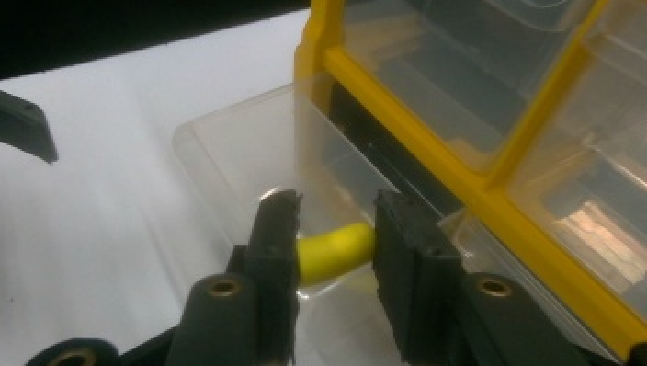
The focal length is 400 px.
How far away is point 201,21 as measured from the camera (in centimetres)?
46.1

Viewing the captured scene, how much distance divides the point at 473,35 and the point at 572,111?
0.163 ft

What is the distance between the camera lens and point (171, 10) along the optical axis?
437 mm

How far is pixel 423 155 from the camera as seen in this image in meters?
0.20

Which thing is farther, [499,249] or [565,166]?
[499,249]

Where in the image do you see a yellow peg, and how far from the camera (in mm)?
(335, 251), 84 mm

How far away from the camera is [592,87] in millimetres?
132

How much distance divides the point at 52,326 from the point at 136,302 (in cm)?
5.1

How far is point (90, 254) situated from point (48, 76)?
8.91 inches

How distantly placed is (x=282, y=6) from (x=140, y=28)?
0.17 m

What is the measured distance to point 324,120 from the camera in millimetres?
224

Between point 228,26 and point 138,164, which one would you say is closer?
point 138,164

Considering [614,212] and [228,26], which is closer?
[614,212]

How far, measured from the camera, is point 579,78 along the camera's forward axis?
0.433ft

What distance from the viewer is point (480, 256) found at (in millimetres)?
179

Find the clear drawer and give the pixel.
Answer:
(227,159)

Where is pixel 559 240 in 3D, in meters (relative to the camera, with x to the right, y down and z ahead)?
(0.091, 0.022, 0.159)

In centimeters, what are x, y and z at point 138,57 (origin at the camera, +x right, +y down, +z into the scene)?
(-19.7, -13.3, 41.7)

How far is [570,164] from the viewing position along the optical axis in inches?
5.82
